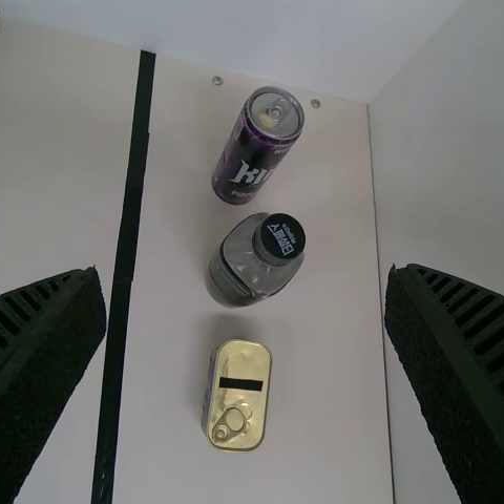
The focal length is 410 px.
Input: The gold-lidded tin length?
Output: Roughly 4.0 inches
